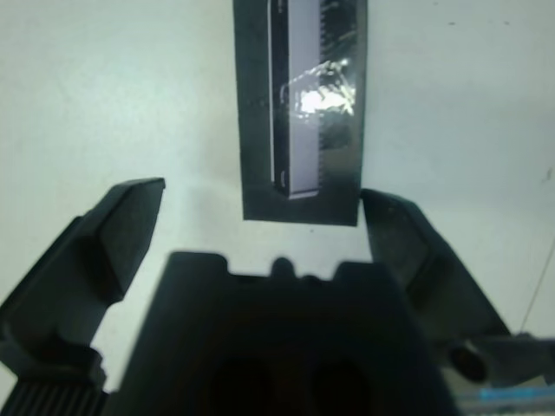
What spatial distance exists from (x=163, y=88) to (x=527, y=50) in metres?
0.210

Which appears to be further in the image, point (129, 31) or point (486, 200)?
point (486, 200)

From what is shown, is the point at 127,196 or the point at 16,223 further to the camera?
the point at 16,223

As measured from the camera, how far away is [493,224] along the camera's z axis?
0.160 m

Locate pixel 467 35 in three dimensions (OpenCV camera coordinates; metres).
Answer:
(0.115, -0.097, 0.139)

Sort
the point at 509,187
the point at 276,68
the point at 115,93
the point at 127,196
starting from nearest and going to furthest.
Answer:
the point at 127,196
the point at 276,68
the point at 115,93
the point at 509,187

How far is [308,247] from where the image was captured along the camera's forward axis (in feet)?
0.512

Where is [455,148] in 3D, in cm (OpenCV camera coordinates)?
(11.4, -3.6, 15.0)

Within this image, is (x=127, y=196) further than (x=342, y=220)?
No

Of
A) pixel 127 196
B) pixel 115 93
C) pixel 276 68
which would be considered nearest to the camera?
pixel 127 196

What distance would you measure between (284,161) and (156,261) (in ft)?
0.313

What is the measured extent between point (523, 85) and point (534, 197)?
7.0 centimetres

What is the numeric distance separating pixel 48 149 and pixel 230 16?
0.394ft

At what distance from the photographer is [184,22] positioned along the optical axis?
0.130 meters

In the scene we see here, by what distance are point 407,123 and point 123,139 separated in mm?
158

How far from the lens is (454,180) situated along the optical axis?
154 millimetres

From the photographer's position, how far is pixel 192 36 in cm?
13.2

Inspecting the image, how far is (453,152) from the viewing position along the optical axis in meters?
0.150

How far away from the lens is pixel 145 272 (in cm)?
15.3

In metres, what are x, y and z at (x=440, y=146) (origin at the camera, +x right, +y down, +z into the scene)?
(0.104, -0.037, 0.149)

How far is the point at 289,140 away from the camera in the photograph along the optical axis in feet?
0.394

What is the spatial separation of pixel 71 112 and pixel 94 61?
2.9 cm

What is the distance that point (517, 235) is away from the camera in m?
0.163
